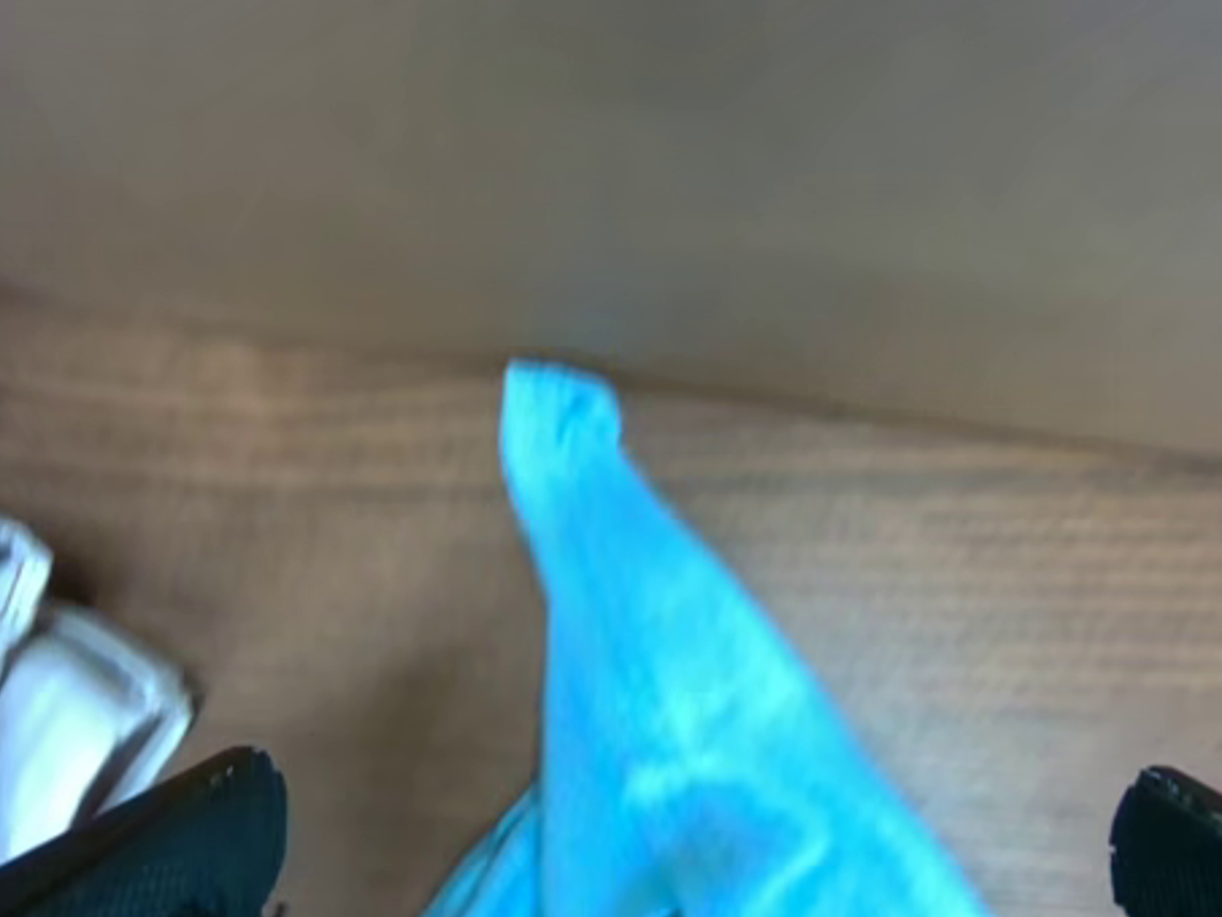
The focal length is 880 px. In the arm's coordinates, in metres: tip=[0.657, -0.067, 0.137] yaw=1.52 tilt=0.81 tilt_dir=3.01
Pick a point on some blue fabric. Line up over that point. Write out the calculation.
Blue fabric: at (712, 848)
Where the gripper would land: (654, 805)
Gap right in the picture ≈ 0.015 m
Gap up in the picture ≈ -0.010 m
Picture right, in the arm's axes = (cos(yaw), sin(yaw)) = (cos(1.52), sin(1.52)) = (0.051, 0.999)
Picture up, in the arm's axes = (-sin(yaw), cos(yaw)) = (-0.999, 0.051)
Move = gap right × picture right + gap up × picture up = 0.015 × (0.051, 0.999) + (-0.010) × (-0.999, 0.051) = (0.011, 0.014) m
Target = tip + move = (0.657, -0.067) + (0.011, 0.014) = (0.668, -0.053) m
Length of the move = √(0.011² + 0.014²) = 0.018 m
Lined up already (within 0.02 m)? 0.018 < 0.02, so yes
